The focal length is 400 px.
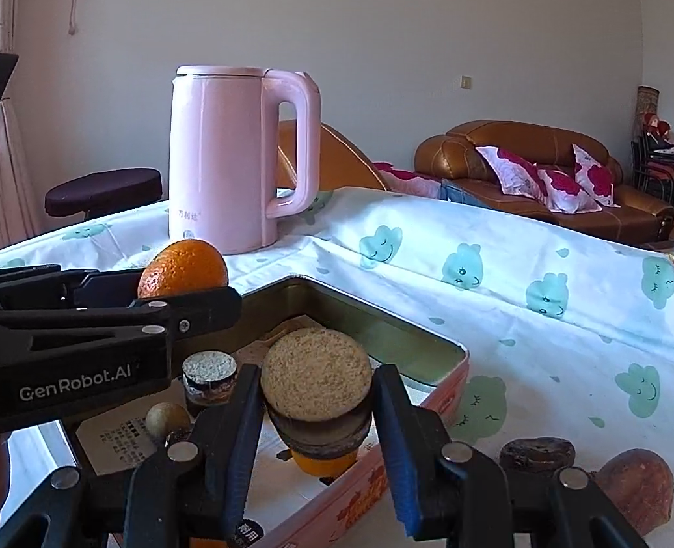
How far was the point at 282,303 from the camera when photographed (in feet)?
0.990

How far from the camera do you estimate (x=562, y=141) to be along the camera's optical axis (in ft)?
8.514

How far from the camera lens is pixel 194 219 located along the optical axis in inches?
17.07

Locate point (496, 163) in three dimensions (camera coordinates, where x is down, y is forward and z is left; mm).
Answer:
(-640, 2148, -940)

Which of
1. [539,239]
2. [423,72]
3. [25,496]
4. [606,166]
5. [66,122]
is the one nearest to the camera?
[25,496]

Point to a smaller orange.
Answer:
(323,461)

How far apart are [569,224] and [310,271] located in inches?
82.78

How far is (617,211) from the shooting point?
2287 millimetres

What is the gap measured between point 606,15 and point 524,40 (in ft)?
4.433

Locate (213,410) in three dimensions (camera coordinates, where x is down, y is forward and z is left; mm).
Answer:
(34, 92, 31)

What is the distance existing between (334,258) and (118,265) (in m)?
0.248

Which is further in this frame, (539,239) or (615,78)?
(615,78)

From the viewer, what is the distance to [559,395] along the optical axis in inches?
9.49

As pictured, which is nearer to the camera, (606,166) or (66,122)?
(66,122)

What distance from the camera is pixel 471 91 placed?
2493 mm

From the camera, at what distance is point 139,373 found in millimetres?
96

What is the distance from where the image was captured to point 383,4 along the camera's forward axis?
2.080 meters

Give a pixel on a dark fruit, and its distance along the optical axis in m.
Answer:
(537, 454), 0.170 m

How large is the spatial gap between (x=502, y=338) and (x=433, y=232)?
152 mm

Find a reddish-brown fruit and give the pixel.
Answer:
[635, 487]
